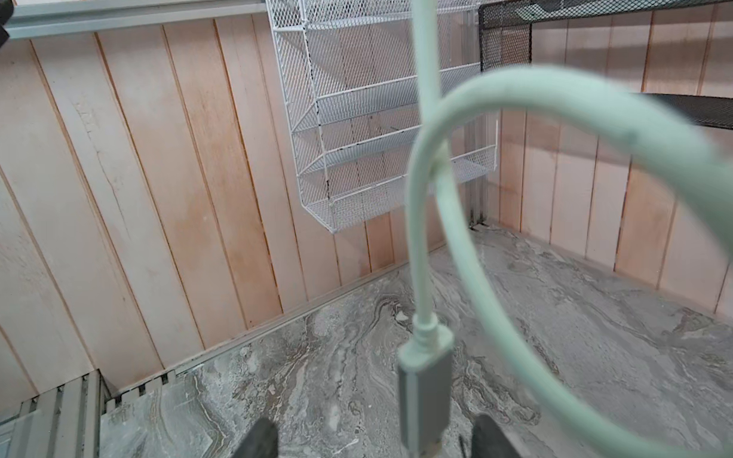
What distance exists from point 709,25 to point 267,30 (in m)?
0.570

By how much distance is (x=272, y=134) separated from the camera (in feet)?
2.053

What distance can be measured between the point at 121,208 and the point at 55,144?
0.103 meters

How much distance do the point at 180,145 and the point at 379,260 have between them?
41.0cm

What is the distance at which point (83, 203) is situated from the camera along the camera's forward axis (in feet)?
1.740

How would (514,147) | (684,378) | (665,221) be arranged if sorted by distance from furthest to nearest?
(514,147) → (665,221) → (684,378)

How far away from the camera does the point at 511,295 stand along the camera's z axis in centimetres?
61.6

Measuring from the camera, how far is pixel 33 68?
46.5 cm

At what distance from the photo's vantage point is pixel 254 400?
0.509 meters

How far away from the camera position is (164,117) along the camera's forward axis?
1.791ft

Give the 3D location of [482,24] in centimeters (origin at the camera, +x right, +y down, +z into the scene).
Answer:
(16.7, -27.8, 56.5)

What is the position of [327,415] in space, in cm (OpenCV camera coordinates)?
(-4.6, 20.1, 47.6)

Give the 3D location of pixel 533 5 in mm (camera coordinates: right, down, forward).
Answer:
(216, -272, 502)

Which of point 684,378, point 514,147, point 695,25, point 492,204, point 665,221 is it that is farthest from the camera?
point 492,204

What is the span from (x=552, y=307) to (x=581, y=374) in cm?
11.9

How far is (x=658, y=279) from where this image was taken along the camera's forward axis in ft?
1.990

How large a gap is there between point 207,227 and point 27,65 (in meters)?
0.279

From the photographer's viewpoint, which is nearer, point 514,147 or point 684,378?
point 684,378

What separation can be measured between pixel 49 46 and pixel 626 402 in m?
0.751

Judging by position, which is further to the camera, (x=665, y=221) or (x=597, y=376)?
(x=665, y=221)

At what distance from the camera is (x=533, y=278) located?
25.33 inches

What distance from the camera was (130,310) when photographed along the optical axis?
600 mm

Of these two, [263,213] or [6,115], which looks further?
[263,213]
